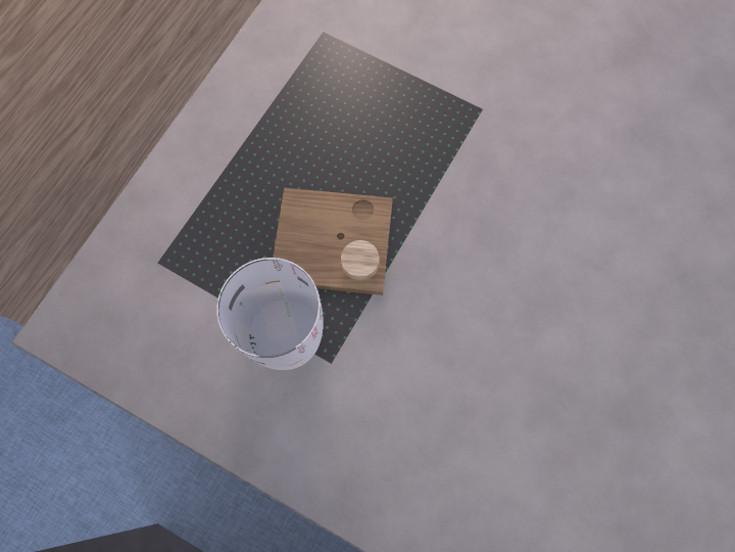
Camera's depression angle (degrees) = 72
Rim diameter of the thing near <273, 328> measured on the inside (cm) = 8.2
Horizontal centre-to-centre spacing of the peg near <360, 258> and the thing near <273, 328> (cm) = 10.2
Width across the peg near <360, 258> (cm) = 3.8
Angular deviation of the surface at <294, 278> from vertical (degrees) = 2
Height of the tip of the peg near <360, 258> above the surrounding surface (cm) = 1.3
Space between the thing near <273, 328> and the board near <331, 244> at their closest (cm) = 1.3
